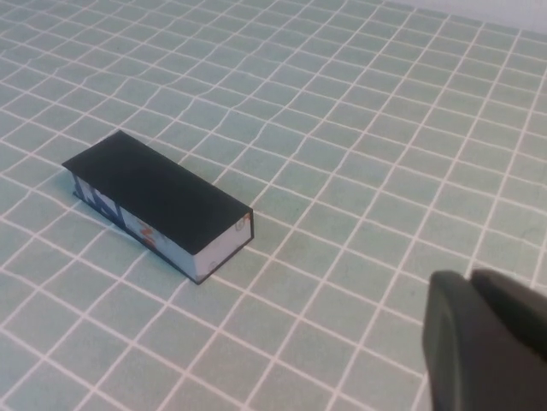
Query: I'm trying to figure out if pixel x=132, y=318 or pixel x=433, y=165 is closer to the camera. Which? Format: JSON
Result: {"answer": "pixel x=132, y=318"}
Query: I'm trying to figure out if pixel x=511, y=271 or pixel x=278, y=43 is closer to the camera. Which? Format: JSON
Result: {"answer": "pixel x=511, y=271"}
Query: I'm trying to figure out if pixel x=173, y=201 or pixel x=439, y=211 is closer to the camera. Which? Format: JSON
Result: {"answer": "pixel x=173, y=201"}
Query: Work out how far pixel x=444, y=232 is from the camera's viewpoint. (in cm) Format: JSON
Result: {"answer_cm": 48.7}
